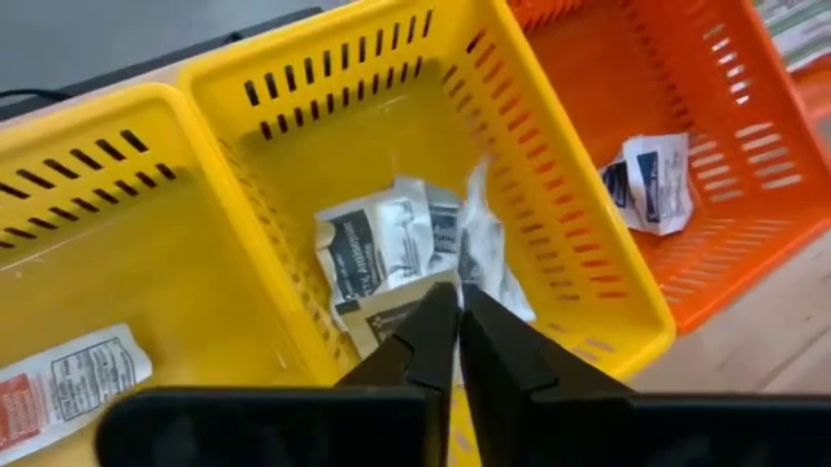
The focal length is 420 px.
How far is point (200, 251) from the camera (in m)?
0.16
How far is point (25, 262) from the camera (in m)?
0.15
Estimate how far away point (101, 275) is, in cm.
15.5
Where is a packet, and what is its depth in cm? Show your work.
Pixel: (59, 384)
Edge pixels: (48, 349), (81, 426)
Size in the image = sqrt((81 - 48)^2 + (426 - 349)^2) = 84 px
Actual size ≈ 3.0 cm
Distance = focal length * actual size / size in the image = 420 * 3.0 / 84 = 15.0 cm
